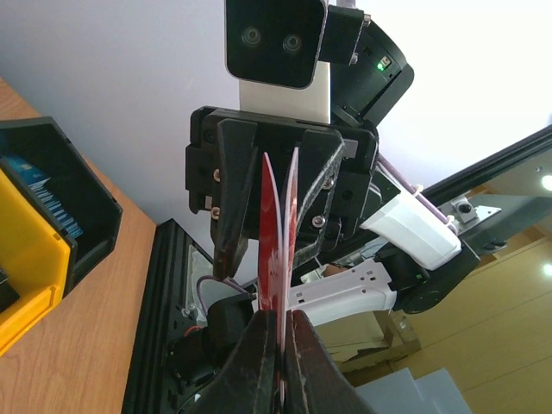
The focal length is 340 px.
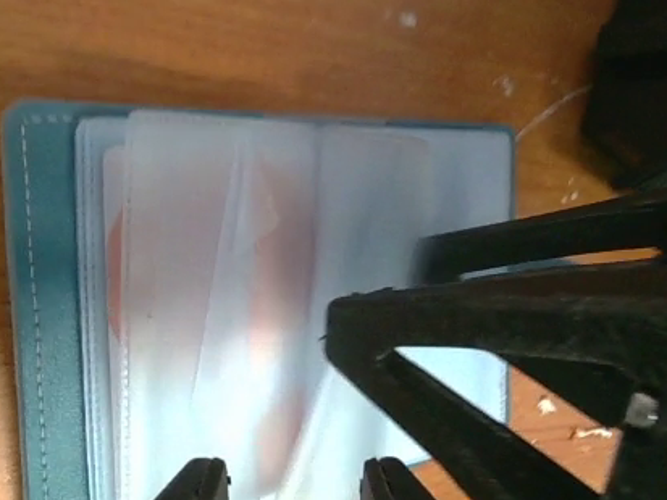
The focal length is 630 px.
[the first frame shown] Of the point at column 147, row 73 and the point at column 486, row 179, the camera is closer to the point at column 147, row 73.
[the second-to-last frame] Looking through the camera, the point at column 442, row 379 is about 278.6 cm away.
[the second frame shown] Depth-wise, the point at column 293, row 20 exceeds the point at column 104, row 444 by 2.7 cm.
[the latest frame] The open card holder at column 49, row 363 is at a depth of 12.3 cm.
